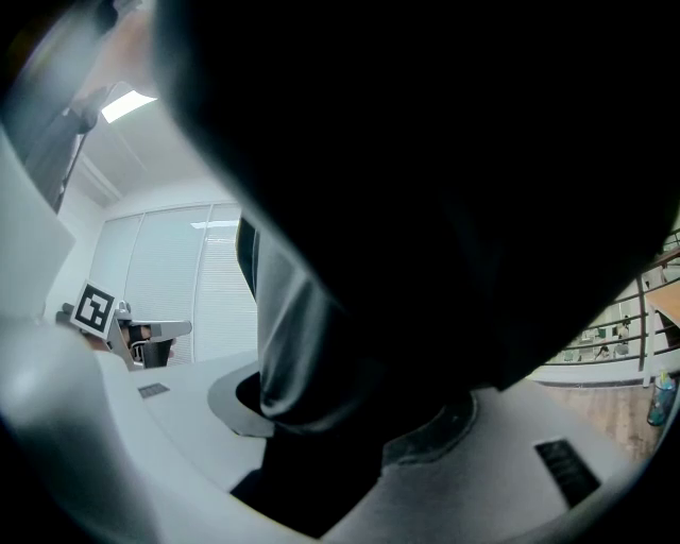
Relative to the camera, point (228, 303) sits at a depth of 4.0 ft.
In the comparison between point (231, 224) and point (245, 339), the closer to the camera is point (245, 339).
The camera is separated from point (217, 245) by 4.3 ft.
